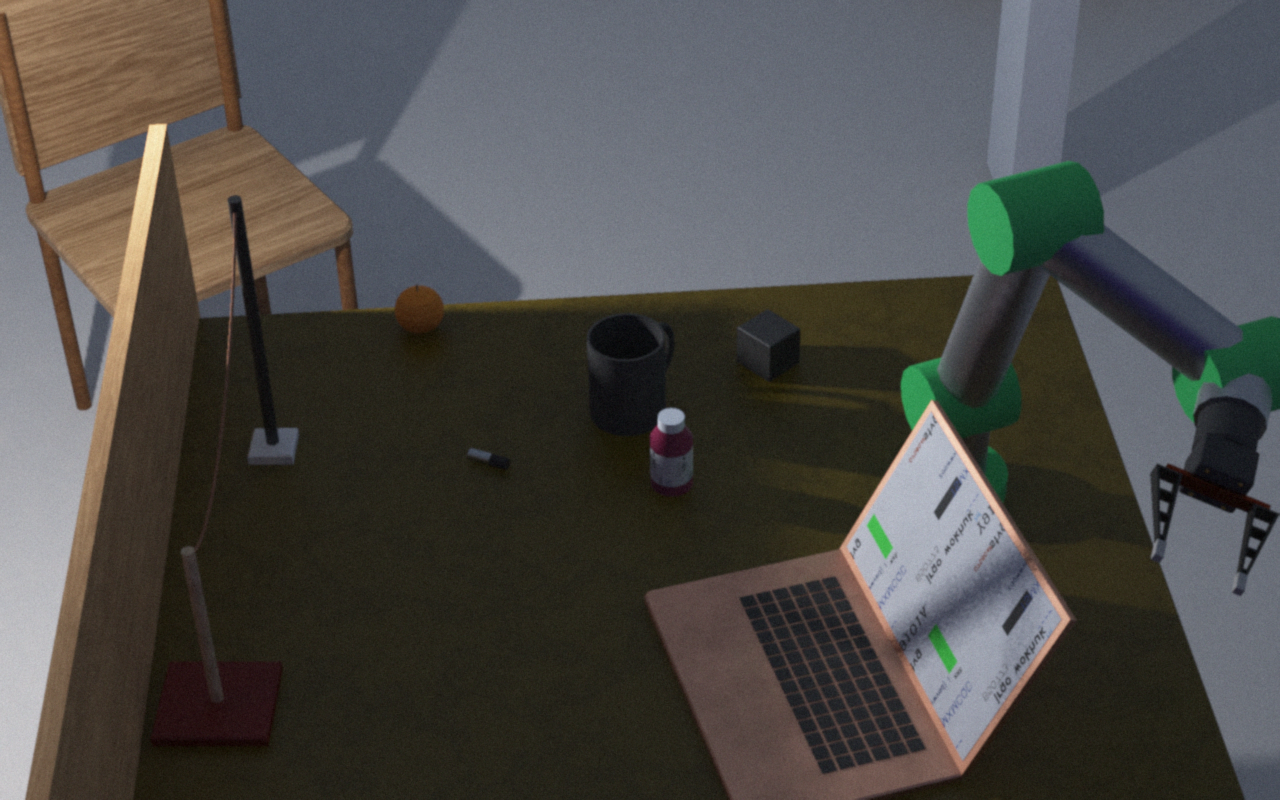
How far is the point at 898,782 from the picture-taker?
7.331 ft

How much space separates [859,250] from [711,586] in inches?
83.98

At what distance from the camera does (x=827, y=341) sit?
2.808 meters

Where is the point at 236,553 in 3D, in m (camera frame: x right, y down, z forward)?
(-0.454, 0.173, 2.527)

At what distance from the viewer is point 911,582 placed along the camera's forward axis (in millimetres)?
2372

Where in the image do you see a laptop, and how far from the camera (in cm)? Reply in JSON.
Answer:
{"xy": [870, 640], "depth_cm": 238.7}

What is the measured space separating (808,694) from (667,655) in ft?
0.526

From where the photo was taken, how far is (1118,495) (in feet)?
8.453

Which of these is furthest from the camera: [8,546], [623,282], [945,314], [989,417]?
[623,282]

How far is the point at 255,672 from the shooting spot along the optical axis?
7.752 feet

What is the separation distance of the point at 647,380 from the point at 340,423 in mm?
379

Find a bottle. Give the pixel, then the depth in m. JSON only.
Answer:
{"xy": [671, 454], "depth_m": 2.548}

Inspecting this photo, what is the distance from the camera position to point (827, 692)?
2.329 m

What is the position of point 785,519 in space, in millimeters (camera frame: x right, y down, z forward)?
(165, 136, 2555)

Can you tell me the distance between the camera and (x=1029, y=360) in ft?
9.094

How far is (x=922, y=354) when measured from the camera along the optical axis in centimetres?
278.5

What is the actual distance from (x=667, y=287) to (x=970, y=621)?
7.225ft

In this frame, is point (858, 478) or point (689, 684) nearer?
point (689, 684)

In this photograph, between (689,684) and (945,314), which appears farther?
(945,314)
